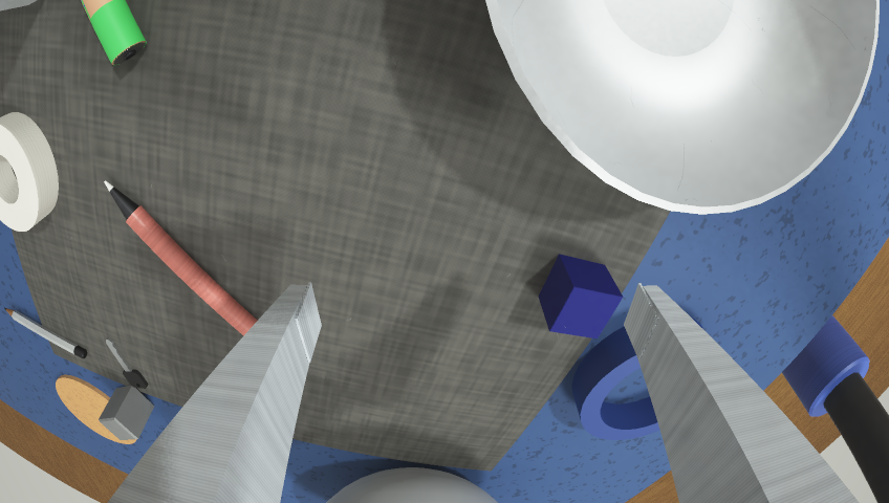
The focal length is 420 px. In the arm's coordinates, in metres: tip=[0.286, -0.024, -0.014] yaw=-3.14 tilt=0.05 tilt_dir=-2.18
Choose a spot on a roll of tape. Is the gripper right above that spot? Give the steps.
Roll of tape: at (600, 380)
Where the gripper would land: (461, 189)
Offset right in the picture ≈ 0.084 m
Offset up in the picture ≈ -0.109 m
Picture right, in the arm's axes = (cos(yaw), sin(yaw)) = (cos(-3.14), sin(-3.14)) = (-1.000, -0.002)
Picture up, in the arm's axes = (-sin(yaw), cos(yaw)) = (0.002, -1.000)
Move = offset right · picture right + offset up · picture up = 0.084 · (-1.000, -0.002) + (-0.109) · (0.002, -1.000) = (-0.084, 0.109) m
Target = tip + move = (0.286, -0.024) + (-0.084, 0.109) = (0.202, 0.085) m
Distance to move = √((-0.084)² + 0.109²) = 0.138 m
Lined up (within 0.02 m)? 0.138 ≥ 0.02, so no
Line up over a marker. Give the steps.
Marker: at (181, 263)
Where the gripper would land: (461, 189)
Offset right in the picture ≈ -0.144 m
Offset up in the picture ≈ -0.032 m
Picture right, in the arm's axes = (cos(yaw), sin(yaw)) = (cos(-3.14), sin(-3.14)) = (-1.000, -0.002)
Picture up, in the arm's axes = (-sin(yaw), cos(yaw)) = (0.002, -1.000)
Move = offset right · picture right + offset up · picture up = -0.144 · (-1.000, -0.002) + (-0.032) · (0.002, -1.000) = (0.144, 0.032) m
Target = tip + move = (0.286, -0.024) + (0.144, 0.032) = (0.430, 0.008) m
Distance to move = √(0.144² + 0.032²) = 0.148 m
Lined up before the move (within 0.02 m)? 0.148 ≥ 0.02, so no
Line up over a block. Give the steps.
Block: at (579, 297)
Where the gripper would land: (461, 189)
Offset right in the picture ≈ 0.053 m
Offset up in the picture ≈ -0.039 m
Picture right, in the arm's axes = (cos(yaw), sin(yaw)) = (cos(-3.14), sin(-3.14)) = (-1.000, -0.002)
Picture up, in the arm's axes = (-sin(yaw), cos(yaw)) = (0.002, -1.000)
Move = offset right · picture right + offset up · picture up = 0.053 · (-1.000, -0.002) + (-0.039) · (0.002, -1.000) = (-0.053, 0.039) m
Target = tip + move = (0.286, -0.024) + (-0.053, 0.039) = (0.233, 0.015) m
Distance to move = √((-0.053)² + 0.039²) = 0.066 m
Lined up before the move (within 0.02 m)? 0.066 ≥ 0.02, so no
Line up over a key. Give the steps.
Key: at (127, 372)
Where the gripper would land: (461, 189)
Offset right in the picture ≈ -0.249 m
Offset up in the picture ≈ -0.137 m
Picture right, in the arm's axes = (cos(yaw), sin(yaw)) = (cos(-3.14), sin(-3.14)) = (-1.000, -0.002)
Picture up, in the arm's axes = (-sin(yaw), cos(yaw)) = (0.002, -1.000)
Move = offset right · picture right + offset up · picture up = -0.249 · (-1.000, -0.002) + (-0.137) · (0.002, -1.000) = (0.249, 0.137) m
Target = tip + move = (0.286, -0.024) + (0.249, 0.137) = (0.535, 0.113) m
Distance to move = √(0.249² + 0.137²) = 0.284 m
Lined up before the move (within 0.02 m)? 0.284 ≥ 0.02, so no
